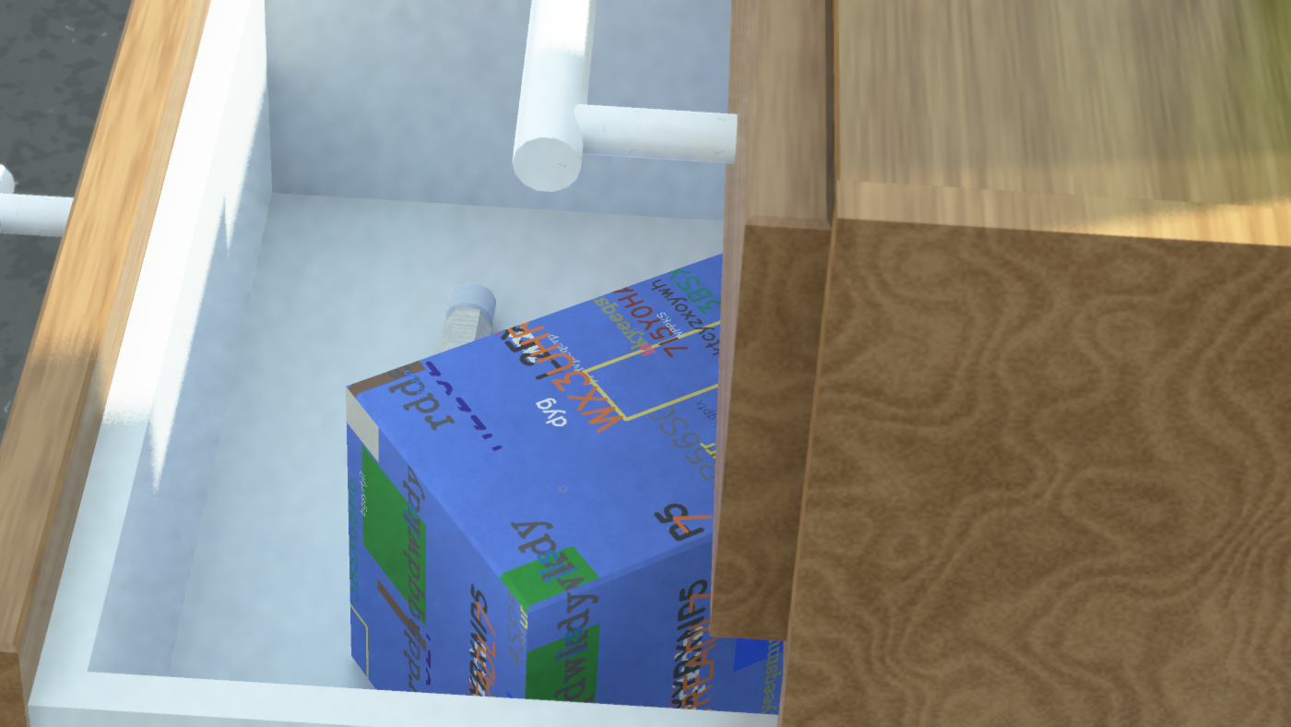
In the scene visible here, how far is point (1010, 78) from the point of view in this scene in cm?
43.2

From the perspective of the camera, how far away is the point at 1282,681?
0.46 meters

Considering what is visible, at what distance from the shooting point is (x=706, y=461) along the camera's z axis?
1.761 feet

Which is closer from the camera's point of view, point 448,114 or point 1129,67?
point 1129,67

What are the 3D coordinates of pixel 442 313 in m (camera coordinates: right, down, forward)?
(-0.044, -0.011, 0.672)

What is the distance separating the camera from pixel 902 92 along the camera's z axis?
428mm

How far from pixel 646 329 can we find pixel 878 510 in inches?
5.15

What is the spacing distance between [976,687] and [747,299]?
0.07 meters

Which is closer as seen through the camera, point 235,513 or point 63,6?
point 235,513

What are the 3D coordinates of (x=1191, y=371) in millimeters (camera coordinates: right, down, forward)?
(74, 1, 420)

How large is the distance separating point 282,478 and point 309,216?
8.6cm

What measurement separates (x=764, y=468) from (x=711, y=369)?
105mm

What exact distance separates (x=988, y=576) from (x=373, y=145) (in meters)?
0.28

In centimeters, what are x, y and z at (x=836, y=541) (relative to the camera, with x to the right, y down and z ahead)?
(2.7, 2.5, 44.3)

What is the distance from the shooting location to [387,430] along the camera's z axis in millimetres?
539

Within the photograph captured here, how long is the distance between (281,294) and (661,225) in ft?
0.29

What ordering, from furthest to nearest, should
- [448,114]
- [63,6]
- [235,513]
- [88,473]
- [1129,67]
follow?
[63,6]
[448,114]
[235,513]
[88,473]
[1129,67]

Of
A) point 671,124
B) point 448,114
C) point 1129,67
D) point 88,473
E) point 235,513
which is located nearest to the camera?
point 1129,67

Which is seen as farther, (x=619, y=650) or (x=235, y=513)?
(x=235, y=513)

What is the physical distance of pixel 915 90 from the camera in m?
0.43

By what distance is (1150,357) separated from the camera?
0.42m

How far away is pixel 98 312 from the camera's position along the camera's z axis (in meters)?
0.54

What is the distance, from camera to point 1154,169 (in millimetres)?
417
